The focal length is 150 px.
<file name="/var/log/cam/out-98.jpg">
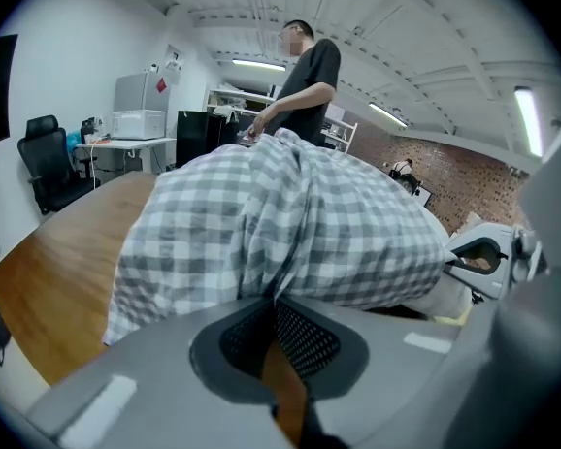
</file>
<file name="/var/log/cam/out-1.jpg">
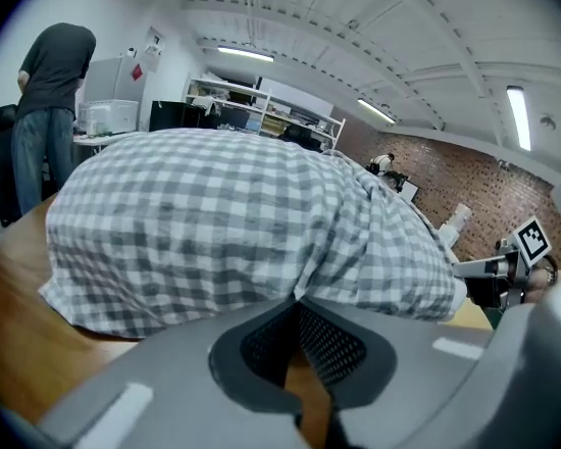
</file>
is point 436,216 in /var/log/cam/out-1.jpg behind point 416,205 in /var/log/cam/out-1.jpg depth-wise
No.

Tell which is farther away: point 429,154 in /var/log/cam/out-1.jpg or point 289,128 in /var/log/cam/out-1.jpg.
The farther one is point 429,154 in /var/log/cam/out-1.jpg.

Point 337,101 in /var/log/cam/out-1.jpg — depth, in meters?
3.51 m or so.

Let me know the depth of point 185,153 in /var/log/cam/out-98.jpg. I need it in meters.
Somewhere near 1.24 m.

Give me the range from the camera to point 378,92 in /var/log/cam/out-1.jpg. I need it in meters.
The camera is 2.46 m from point 378,92 in /var/log/cam/out-1.jpg.

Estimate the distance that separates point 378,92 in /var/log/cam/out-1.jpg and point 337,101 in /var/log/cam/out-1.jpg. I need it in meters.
About 1.31 m.

